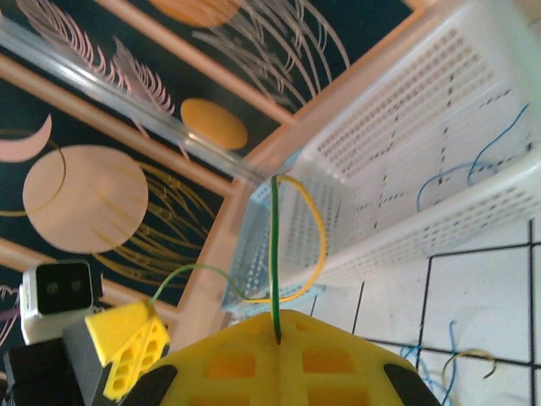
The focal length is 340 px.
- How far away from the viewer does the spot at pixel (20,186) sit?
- Along the camera's viewing axis, the spot at pixel (20,186) is 0.695 meters out.
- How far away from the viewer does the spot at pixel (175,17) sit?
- Along the camera's viewing axis, the spot at pixel (175,17) is 0.572 meters out.
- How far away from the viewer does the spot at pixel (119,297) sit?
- Along the camera's viewing axis, the spot at pixel (119,297) is 0.738 meters out.
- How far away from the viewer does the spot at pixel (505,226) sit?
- Along the camera's viewing axis, the spot at pixel (505,226) is 0.307 meters out.
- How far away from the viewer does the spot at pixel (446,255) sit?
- Along the camera's viewing axis, the spot at pixel (446,255) is 0.357 meters out.
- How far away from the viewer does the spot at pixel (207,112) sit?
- Along the camera's viewing axis, the spot at pixel (207,112) is 0.788 meters out.
